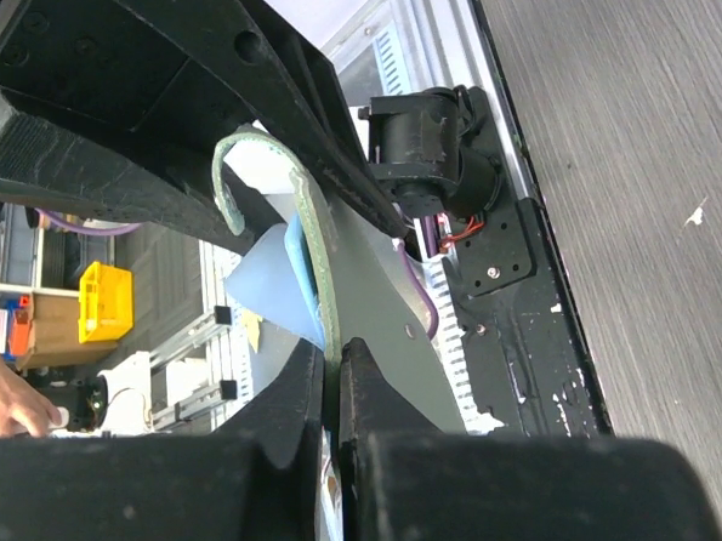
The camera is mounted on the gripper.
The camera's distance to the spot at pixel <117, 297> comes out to 325.3 cm.
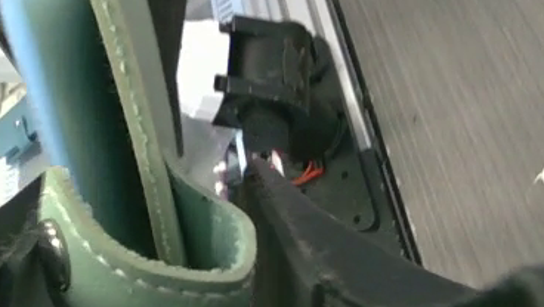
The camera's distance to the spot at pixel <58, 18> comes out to 9.8 cm.
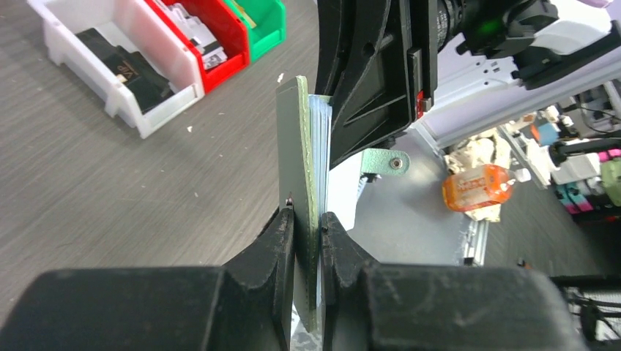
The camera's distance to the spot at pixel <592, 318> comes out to 316.2 cm.
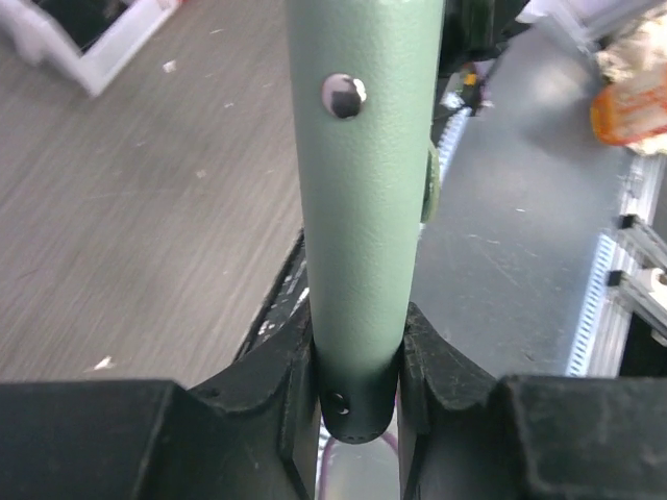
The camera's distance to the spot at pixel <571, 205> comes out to 70.8 cm.
